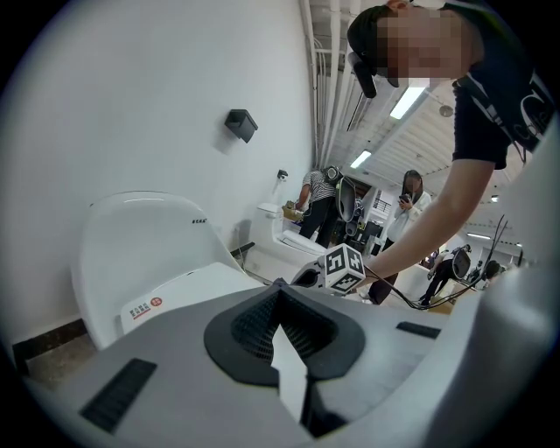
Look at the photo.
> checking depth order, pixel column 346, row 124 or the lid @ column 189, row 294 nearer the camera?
the lid @ column 189, row 294
